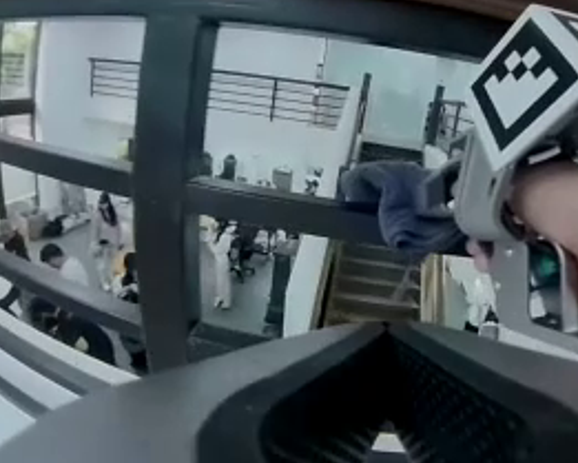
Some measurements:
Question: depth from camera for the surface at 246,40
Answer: 616.5 cm

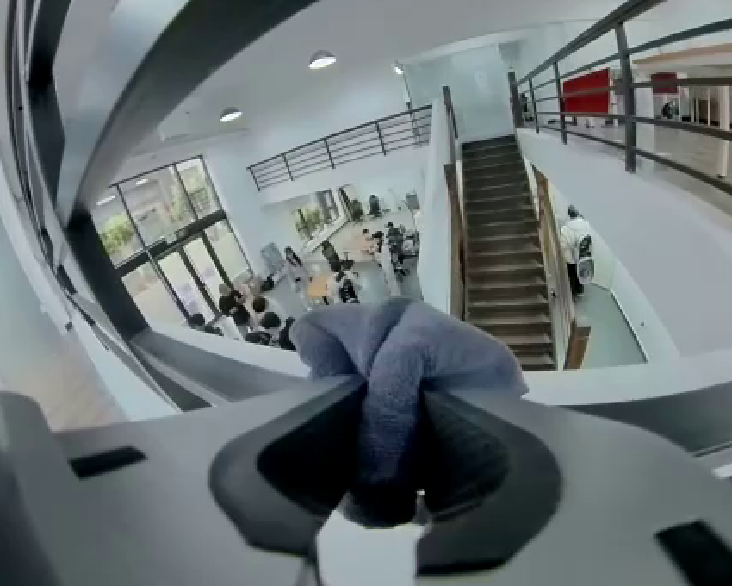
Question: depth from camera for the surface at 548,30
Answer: 289.7 cm

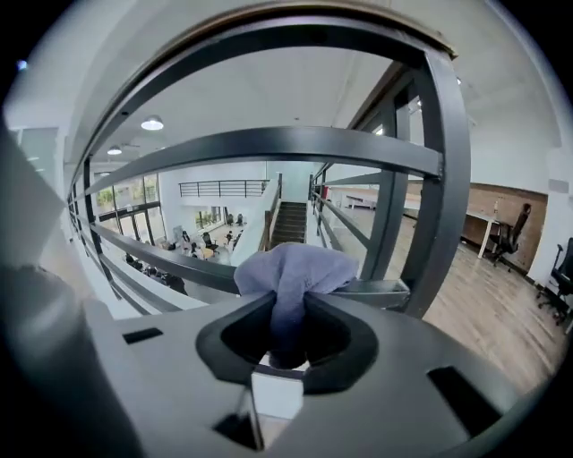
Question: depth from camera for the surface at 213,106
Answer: 349.4 cm

